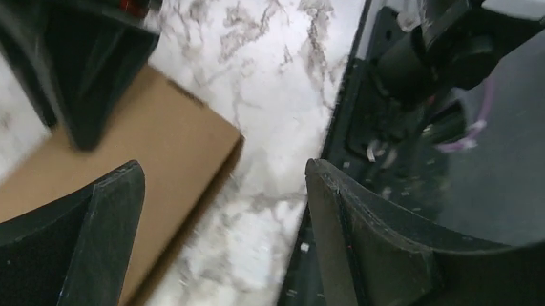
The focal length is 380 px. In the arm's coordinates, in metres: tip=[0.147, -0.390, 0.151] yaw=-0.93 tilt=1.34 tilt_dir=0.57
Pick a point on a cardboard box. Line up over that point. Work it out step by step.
Cardboard box: pixel (185, 147)
Where the gripper would land: (188, 213)
Gap right in the picture ~ -0.005 m
Gap up in the picture ~ 0.041 m
Picture right, in the arm's axes = (cos(yaw), sin(yaw)) = (cos(-0.93), sin(-0.93)) = (0.598, -0.802)
Picture up, in the arm's axes = (-sin(yaw), cos(yaw)) = (0.802, 0.598)
Move = gap right * picture right + gap up * picture up = -0.005 * (0.598, -0.802) + 0.041 * (0.802, 0.598) = (0.030, 0.029) m
New position = tip + move = (0.147, -0.390) + (0.030, 0.029) = (0.177, -0.361) m
Length of the move = sqrt(0.030**2 + 0.029**2) = 0.042 m
Lined up to begin with (within 0.02 m)? 0.042 >= 0.02, so no
